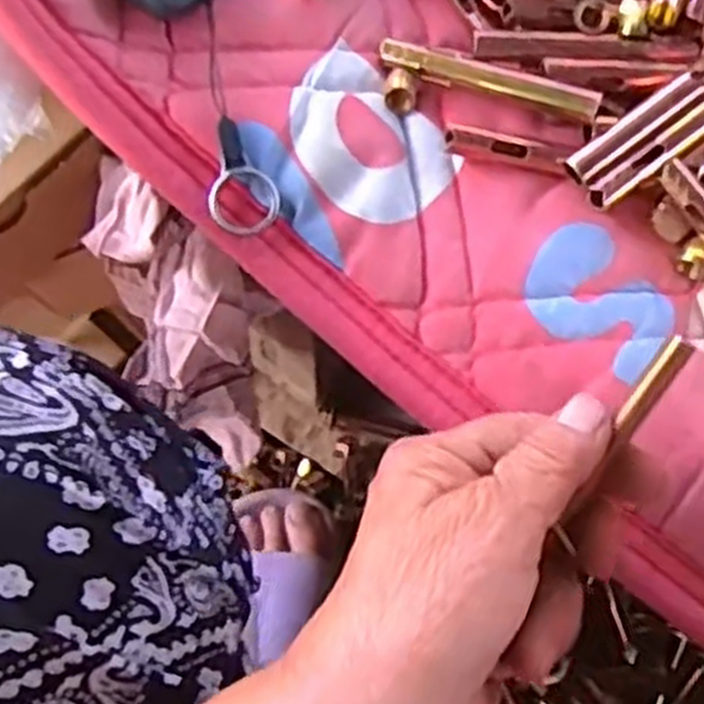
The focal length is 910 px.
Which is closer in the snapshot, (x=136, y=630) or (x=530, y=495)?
(x=530, y=495)

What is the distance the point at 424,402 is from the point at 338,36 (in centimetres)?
14.4

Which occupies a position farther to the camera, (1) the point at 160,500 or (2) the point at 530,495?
(1) the point at 160,500

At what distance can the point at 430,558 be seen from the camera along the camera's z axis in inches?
9.24

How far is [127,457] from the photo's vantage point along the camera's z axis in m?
0.284

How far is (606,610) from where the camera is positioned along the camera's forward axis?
62.5cm

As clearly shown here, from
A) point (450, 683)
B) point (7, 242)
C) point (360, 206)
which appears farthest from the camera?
point (7, 242)

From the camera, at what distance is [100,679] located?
261 mm

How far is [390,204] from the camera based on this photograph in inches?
12.91

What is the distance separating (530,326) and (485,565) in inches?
4.40

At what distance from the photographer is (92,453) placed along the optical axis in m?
0.268

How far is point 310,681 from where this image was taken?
231 mm

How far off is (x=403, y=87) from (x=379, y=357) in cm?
10.1

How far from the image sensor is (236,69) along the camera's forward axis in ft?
1.093

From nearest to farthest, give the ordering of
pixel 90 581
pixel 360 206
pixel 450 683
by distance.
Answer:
pixel 450 683
pixel 90 581
pixel 360 206

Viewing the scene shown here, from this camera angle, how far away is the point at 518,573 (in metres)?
0.237

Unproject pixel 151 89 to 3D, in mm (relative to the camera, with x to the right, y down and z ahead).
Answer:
(-73, -95, 327)

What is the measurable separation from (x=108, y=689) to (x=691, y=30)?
0.298m

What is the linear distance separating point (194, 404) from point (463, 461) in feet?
0.725

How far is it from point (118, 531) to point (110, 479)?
1.5 cm

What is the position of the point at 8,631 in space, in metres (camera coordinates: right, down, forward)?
(-0.090, 0.073, 0.245)

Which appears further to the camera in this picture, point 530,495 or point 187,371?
point 187,371

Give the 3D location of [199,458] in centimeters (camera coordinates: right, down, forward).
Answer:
(-5.4, 3.8, 32.7)
